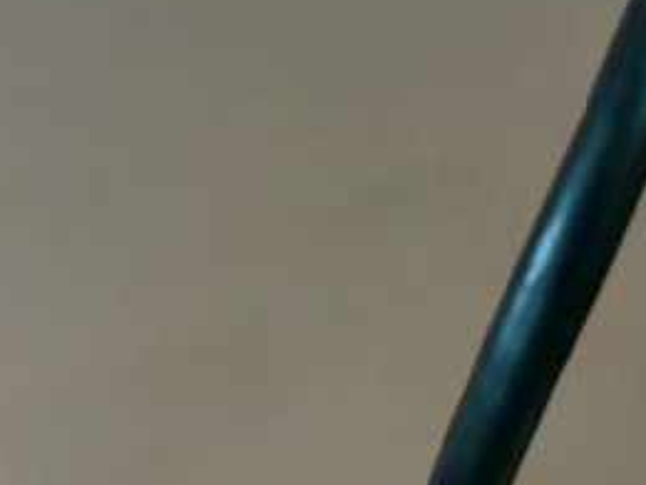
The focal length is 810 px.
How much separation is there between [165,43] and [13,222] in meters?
0.104

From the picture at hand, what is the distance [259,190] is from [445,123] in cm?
8.2

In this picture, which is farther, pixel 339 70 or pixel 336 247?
pixel 336 247

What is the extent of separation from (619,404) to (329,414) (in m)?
0.154

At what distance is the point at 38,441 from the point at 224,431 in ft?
0.301

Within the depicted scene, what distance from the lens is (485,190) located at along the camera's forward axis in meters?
0.343

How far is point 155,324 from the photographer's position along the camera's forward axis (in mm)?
381

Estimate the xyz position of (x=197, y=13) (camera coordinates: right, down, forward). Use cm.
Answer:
(-4.5, -8.4, 30.4)

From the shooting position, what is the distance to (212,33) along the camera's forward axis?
0.308 meters

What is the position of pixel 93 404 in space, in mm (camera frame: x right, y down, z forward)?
(-110, 79, 407)

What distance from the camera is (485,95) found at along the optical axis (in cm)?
32.0

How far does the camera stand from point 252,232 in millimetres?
355

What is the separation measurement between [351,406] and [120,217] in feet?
0.490

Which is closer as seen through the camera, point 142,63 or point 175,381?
point 142,63

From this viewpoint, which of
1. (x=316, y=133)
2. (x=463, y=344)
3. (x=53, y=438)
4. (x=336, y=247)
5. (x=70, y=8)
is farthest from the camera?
(x=53, y=438)

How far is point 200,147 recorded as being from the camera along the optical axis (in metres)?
0.334

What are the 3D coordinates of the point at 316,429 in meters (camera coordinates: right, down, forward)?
(-0.002, 0.097, 0.420)

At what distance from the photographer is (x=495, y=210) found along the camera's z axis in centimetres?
34.8

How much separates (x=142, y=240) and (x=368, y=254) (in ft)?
0.320

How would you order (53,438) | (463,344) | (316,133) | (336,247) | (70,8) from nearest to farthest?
(70,8) → (316,133) → (336,247) → (463,344) → (53,438)

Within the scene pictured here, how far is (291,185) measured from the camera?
342 mm

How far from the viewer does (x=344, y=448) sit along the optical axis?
42.9 cm
